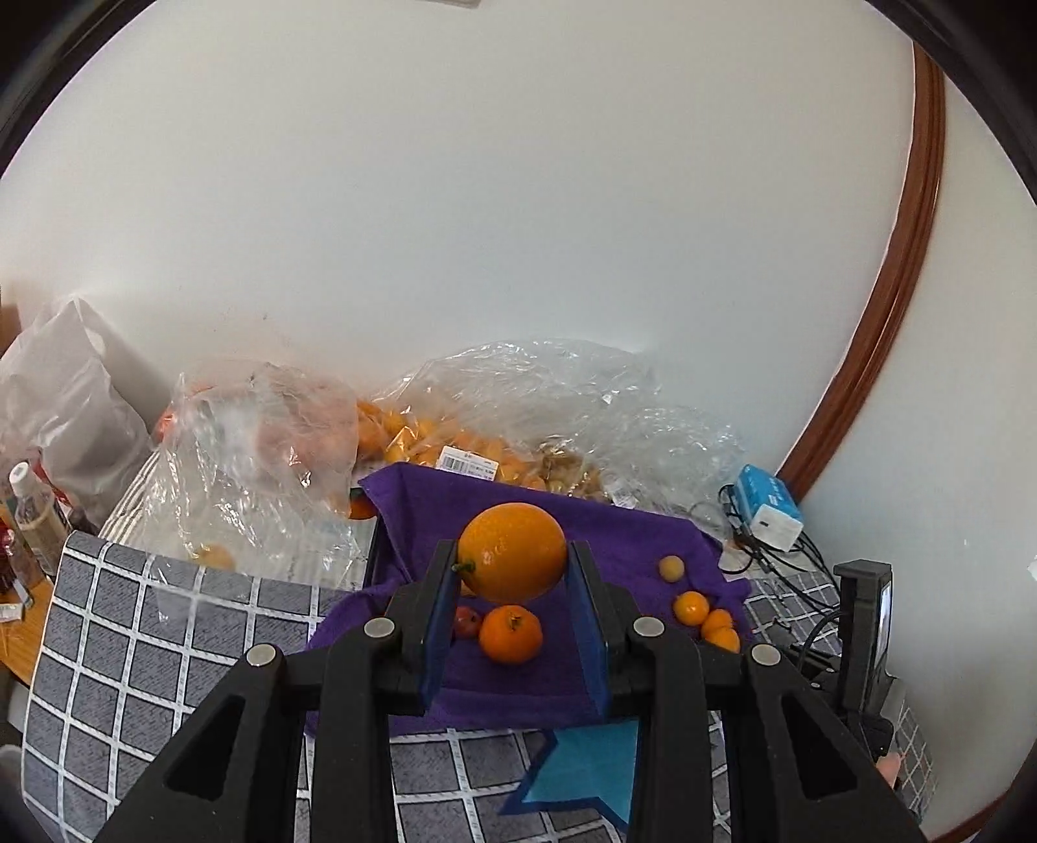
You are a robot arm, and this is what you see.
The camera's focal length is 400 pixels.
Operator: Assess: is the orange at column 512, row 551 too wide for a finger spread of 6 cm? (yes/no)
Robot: no
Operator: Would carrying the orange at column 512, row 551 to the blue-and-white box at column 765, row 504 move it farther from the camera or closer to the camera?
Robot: farther
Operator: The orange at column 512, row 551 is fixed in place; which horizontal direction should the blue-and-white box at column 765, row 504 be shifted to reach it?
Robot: left
